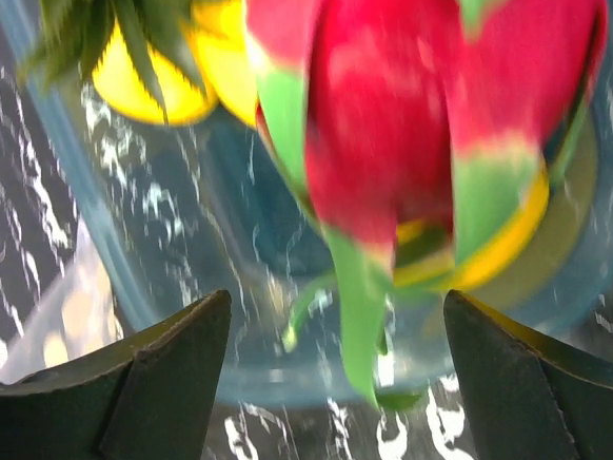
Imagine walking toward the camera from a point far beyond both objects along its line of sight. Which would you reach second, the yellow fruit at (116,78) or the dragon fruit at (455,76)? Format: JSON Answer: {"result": "the dragon fruit"}
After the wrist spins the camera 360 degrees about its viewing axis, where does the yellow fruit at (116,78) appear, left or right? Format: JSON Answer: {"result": "left"}
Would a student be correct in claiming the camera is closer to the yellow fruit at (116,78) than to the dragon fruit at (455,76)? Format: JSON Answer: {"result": "no"}
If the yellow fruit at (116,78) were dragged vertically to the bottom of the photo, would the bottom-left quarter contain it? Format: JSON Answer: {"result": "yes"}
